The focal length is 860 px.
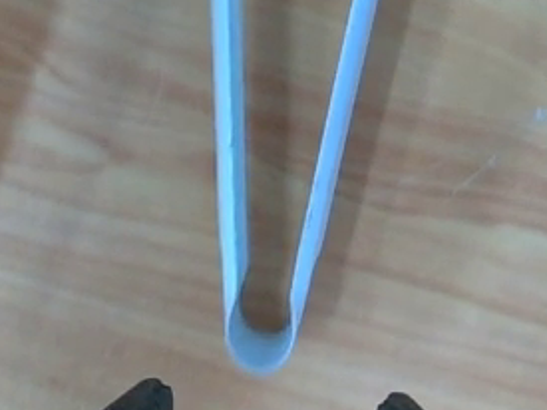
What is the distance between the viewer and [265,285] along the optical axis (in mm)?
237

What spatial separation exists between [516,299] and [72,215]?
4.88 inches

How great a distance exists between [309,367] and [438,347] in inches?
1.46

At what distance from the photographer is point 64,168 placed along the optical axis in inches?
9.22

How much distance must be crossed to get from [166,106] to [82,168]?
2.8cm

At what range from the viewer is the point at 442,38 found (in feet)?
0.724

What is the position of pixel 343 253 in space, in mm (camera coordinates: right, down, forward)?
(19, 14, 233)

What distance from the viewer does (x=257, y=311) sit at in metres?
0.238

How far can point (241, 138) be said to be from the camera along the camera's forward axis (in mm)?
228

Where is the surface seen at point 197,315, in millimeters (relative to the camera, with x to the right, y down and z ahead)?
(-21, 31, 240)

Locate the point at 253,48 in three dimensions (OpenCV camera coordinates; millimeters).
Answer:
(-5, -39, 225)

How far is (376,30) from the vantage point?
0.727 ft

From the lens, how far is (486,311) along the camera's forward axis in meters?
0.234

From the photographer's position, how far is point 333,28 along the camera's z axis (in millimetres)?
222

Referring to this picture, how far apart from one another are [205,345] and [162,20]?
88 mm

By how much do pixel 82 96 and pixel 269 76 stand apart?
4.9cm

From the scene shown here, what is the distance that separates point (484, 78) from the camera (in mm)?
222

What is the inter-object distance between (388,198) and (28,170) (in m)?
0.097
